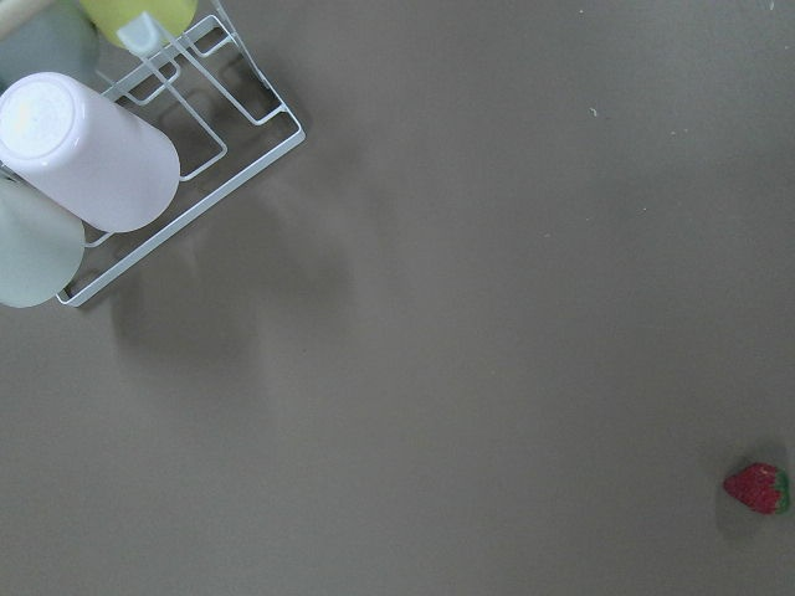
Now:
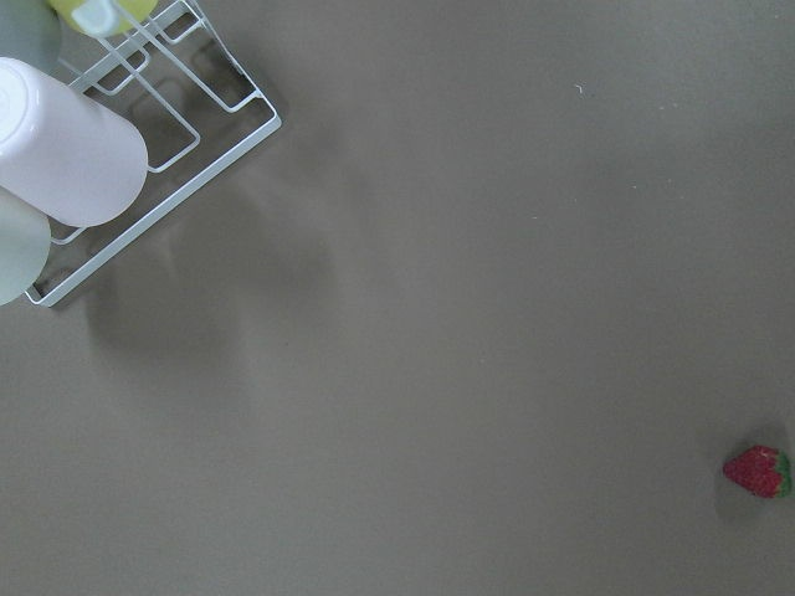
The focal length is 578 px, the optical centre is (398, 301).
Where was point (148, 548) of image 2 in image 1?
[165, 543]
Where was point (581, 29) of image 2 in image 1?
[597, 54]
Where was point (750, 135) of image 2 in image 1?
[759, 162]
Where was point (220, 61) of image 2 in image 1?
[248, 75]
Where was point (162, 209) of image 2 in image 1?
[188, 216]
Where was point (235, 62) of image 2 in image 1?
[262, 77]
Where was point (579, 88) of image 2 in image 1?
[594, 112]
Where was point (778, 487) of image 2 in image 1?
[776, 504]
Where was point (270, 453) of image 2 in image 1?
[285, 455]
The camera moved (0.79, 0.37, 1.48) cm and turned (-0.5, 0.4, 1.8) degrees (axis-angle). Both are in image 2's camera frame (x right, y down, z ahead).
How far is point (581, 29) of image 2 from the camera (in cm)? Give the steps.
Same point in image 1: (597, 54)
Lens distortion: small
Without the rotation = (597, 54) rotated by (0.5, -0.4, -1.8) degrees = (585, 43)
Disparity in y = 43 - 29 = 14 px
Pixels from centre = 43 - 301 = -258 px
Depth = (focal length · move down - pixels from centre · move ahead) / disparity = (578 · 0.37 - (-258) · 1.48) / 14 = (213.86 - (-381.84)) / 14 = 595.7 / 14 = 42.6 cm
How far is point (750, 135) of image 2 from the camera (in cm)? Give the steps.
Same point in image 1: (759, 162)
Lens distortion: small
Without the rotation = (759, 162) rotated by (0.5, -0.4, -1.8) degrees = (750, 146)
Disparity in y = 146 - 135 = 11 px
Pixels from centre = 146 - 301 = -155 px
Depth = (focal length · move down - pixels from centre · move ahead) / disparity = (578 · 0.37 - (-155) · 1.48) / 11 = (213.86 - (-229.4)) / 11 = 443.26 / 11 = 40.3 cm
